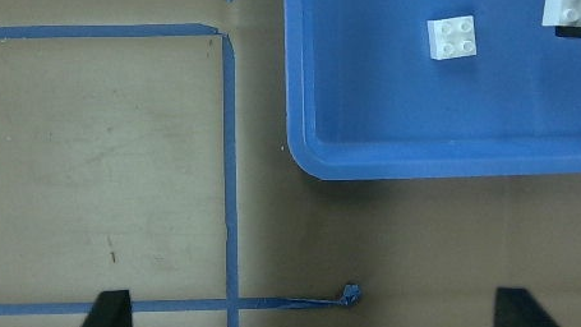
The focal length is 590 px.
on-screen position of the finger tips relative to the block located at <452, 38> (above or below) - below
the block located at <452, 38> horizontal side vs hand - right
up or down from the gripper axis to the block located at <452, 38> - up
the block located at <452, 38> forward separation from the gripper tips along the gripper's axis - 32.9cm
